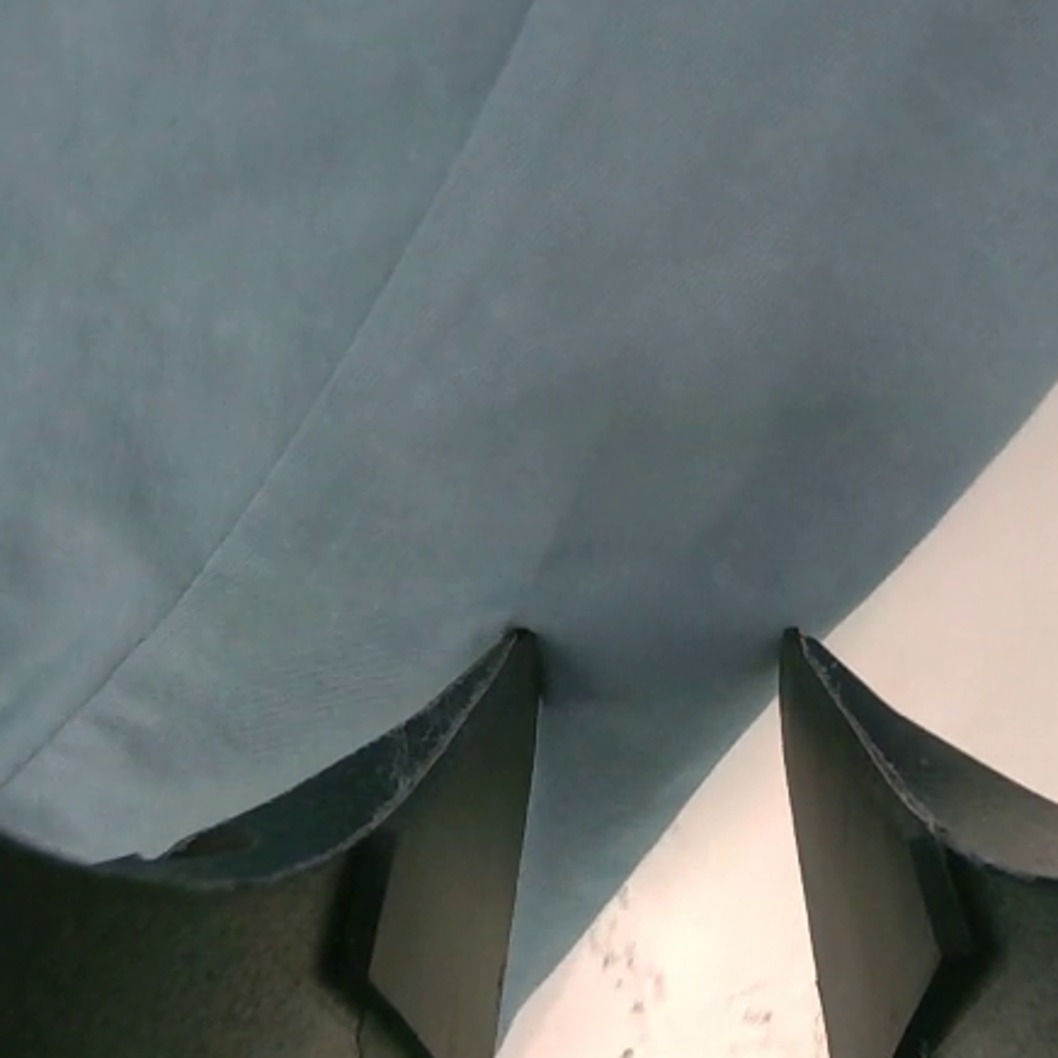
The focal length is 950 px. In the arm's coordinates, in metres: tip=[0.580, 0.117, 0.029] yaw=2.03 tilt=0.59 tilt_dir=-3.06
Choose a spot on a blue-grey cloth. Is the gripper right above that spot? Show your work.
Blue-grey cloth: pixel (384, 302)
Where the gripper would land: (636, 621)
Gap right in the image ≈ -0.036 m
Gap up in the image ≈ 0.055 m
Image right, in the arm's axes = (cos(yaw), sin(yaw)) = (cos(2.03), sin(2.03)) = (-0.443, 0.896)
Image up, in the arm's axes = (-sin(yaw), cos(yaw)) = (-0.896, -0.443)
Move = gap right · image right + gap up · image up = -0.036 · (-0.443, 0.896) + 0.055 · (-0.896, -0.443) = (-0.033, -0.057) m
New position = tip + move = (0.580, 0.117) + (-0.033, -0.057) = (0.547, 0.060) m
Length of the move = √((-0.033)² + (-0.057)²) = 0.066 m
Lined up (within 0.02 m)? 0.066 ≥ 0.02, so no
